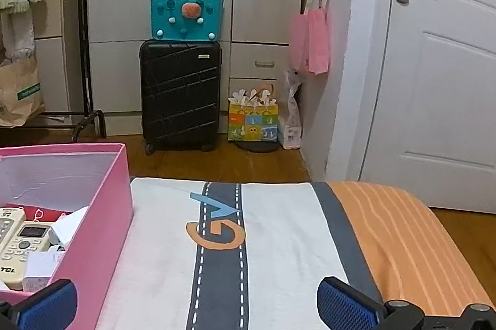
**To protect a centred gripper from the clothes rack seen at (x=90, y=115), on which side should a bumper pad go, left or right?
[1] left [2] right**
1

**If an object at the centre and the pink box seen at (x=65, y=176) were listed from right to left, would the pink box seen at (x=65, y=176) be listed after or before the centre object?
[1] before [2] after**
2

